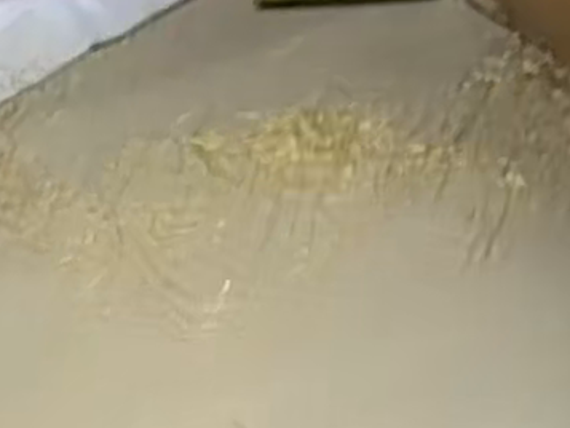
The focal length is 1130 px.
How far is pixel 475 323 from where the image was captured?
24.58 inches

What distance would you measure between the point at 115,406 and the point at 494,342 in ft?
0.668

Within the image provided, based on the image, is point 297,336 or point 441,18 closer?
point 297,336

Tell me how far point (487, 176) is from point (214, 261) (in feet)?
0.602

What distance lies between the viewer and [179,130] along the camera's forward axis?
80.4cm

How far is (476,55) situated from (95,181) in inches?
11.85

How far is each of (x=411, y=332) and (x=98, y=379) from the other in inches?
6.78

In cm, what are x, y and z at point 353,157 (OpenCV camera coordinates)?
(4.5, -3.8, 75.8)

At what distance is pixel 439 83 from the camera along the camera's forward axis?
2.707ft

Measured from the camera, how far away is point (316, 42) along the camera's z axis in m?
0.893

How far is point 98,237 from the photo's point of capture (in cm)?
71.4

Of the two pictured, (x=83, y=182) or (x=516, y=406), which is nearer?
(x=516, y=406)

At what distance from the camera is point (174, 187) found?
0.750 metres

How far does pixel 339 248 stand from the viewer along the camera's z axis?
2.257 ft

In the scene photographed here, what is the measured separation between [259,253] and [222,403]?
131 mm

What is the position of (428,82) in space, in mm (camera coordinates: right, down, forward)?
(104, -95, 828)

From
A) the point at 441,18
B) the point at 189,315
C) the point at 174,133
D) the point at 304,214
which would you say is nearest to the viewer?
the point at 189,315

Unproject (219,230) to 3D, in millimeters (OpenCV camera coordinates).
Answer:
(-41, 11, 711)

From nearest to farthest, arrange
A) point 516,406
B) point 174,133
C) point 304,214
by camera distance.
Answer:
point 516,406, point 304,214, point 174,133

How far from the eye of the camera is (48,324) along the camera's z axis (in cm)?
64.2

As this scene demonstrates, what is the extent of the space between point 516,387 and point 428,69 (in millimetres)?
325

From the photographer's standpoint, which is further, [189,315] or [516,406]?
[189,315]

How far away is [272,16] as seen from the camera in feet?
3.068
